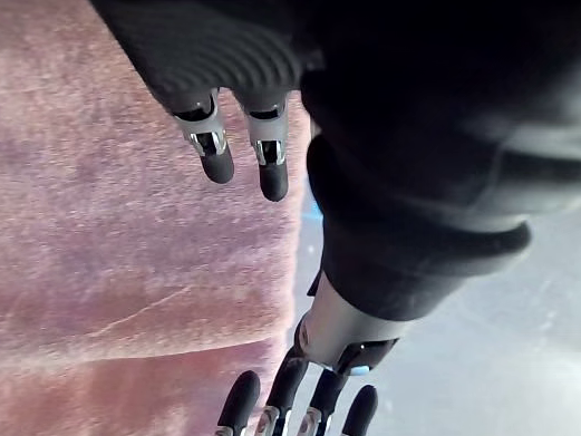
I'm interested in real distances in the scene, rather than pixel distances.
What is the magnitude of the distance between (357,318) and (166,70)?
3.53 inches

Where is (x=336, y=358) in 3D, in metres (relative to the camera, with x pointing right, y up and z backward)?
(0.019, -0.058, -0.134)

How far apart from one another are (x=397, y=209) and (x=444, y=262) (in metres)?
0.02

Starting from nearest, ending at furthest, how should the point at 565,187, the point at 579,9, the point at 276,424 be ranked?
the point at 579,9
the point at 565,187
the point at 276,424

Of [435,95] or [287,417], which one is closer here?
[435,95]

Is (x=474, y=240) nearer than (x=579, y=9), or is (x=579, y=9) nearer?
(x=579, y=9)

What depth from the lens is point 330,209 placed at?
80mm

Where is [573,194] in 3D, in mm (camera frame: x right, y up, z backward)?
(56, 5, -63)

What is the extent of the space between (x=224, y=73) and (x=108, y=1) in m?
0.03

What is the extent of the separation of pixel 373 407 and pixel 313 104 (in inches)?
6.17

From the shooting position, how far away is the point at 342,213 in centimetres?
7.6

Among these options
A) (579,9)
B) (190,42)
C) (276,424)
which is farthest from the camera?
(276,424)

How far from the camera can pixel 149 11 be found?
7.6cm

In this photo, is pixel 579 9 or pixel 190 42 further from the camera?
pixel 190 42

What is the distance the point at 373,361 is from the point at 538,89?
4.37 inches

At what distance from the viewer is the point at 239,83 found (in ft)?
0.32

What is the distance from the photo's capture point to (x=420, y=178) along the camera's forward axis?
0.194 ft

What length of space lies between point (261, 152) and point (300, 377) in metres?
0.12

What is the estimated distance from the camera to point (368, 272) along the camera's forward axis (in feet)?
0.28

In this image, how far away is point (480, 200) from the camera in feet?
0.20

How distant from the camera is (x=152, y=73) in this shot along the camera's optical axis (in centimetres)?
9.7

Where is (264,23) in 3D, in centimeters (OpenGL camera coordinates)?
(-0.5, 4.2, -7.6)

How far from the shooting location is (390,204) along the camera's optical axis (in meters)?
0.07
